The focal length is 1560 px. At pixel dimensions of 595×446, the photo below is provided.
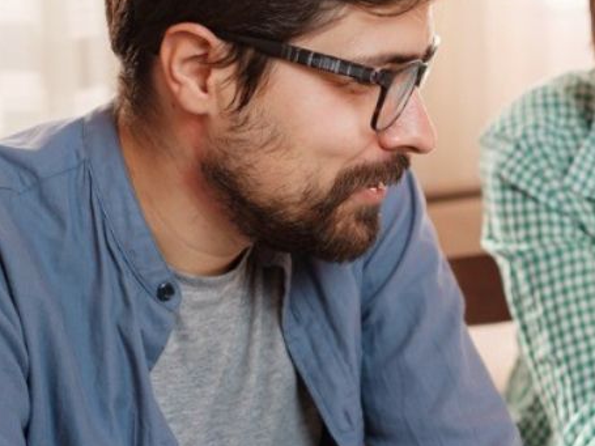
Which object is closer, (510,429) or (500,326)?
(510,429)

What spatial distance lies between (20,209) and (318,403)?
284 mm

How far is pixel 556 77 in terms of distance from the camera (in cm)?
170

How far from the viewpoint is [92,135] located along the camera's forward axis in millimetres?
1208

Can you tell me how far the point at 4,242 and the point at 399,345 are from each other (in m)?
0.34

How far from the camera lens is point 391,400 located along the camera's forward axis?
50.0 inches

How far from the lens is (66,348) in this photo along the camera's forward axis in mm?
1127

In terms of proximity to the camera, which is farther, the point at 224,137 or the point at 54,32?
the point at 54,32

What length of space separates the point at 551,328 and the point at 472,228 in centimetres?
154

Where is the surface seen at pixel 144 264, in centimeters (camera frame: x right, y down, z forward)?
(-11, 3, 118)

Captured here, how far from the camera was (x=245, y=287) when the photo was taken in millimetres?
1261

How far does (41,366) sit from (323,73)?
288 millimetres

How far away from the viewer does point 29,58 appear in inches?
112

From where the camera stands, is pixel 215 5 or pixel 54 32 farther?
pixel 54 32

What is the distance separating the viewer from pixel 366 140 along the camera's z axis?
115 cm

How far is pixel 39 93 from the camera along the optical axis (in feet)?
9.36

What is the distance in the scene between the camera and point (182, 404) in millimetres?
1221

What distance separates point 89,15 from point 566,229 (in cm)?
153

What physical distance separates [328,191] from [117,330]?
187 millimetres

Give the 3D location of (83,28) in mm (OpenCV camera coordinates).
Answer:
(-383, -350, 2886)

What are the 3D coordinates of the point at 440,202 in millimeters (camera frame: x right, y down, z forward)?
(300, -45, 3282)
